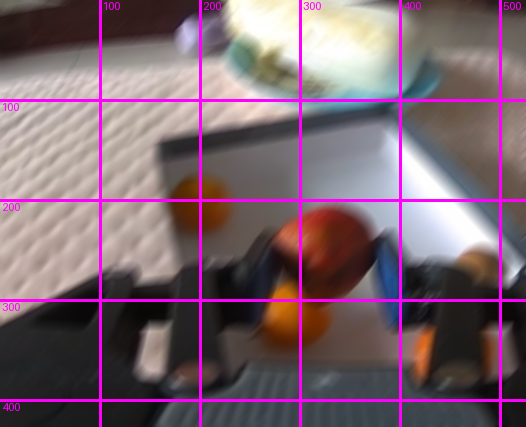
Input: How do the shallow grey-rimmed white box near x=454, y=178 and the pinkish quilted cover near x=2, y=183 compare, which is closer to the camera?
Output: shallow grey-rimmed white box
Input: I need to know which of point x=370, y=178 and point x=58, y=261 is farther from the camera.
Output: point x=370, y=178
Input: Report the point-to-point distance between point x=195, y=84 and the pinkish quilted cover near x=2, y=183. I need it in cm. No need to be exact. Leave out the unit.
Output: 20
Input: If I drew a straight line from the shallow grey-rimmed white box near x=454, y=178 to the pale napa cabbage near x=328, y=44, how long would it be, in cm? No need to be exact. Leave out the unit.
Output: 17
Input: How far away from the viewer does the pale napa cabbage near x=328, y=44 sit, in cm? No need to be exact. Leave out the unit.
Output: 35
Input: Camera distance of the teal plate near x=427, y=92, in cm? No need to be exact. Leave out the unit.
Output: 35
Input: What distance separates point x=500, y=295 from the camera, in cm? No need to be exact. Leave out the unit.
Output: 9
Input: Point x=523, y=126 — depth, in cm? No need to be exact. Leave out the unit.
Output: 36
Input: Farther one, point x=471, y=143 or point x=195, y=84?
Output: point x=195, y=84
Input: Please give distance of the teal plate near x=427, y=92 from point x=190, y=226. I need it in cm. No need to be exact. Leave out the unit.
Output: 23
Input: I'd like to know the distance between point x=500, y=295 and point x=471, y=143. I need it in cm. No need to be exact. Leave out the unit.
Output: 29
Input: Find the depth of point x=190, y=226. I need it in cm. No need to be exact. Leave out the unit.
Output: 26
